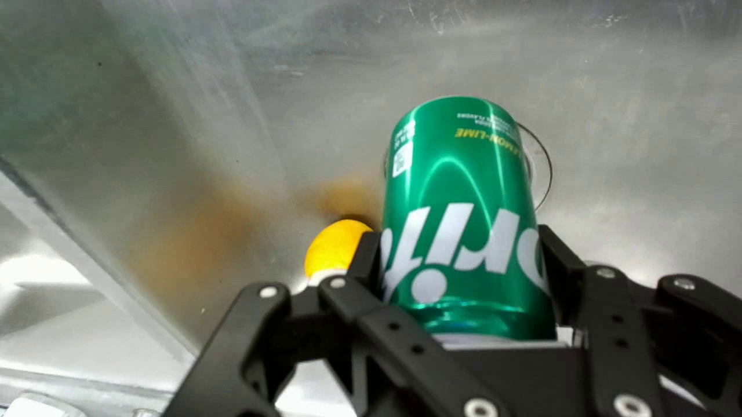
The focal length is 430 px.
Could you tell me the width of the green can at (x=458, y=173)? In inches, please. 1.9
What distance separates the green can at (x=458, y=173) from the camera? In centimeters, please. 13.3
